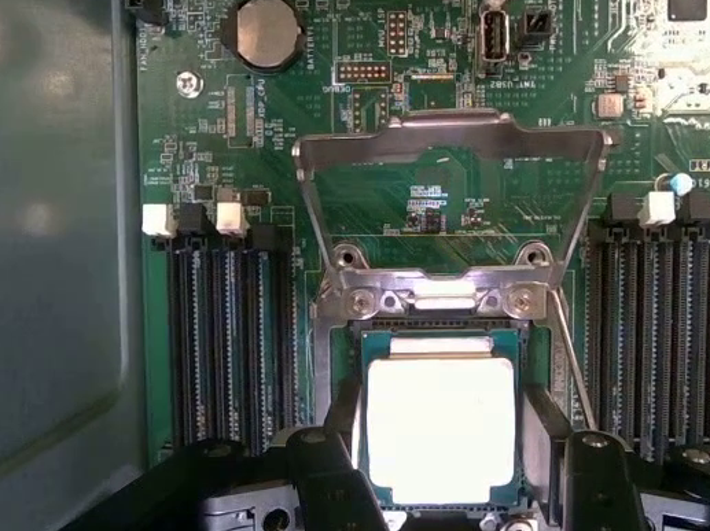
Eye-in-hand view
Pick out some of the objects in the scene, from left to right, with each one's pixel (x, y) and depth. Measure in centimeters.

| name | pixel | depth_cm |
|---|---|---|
| black RAM slot | [179, 302] | 16.0 |
| metal screw | [188, 85] | 16.0 |
| black RAM slot | [203, 338] | 16.1 |
| black RAM slot | [221, 343] | 16.1 |
| metal screw | [361, 302] | 15.6 |
| black RAM slot | [595, 281] | 15.8 |
| black RAM slot | [611, 265] | 15.6 |
| black RAM slot | [631, 298] | 15.6 |
| black RAM slot | [648, 320] | 15.6 |
| black RAM slot | [663, 299] | 15.5 |
| black RAM slot | [681, 338] | 15.6 |

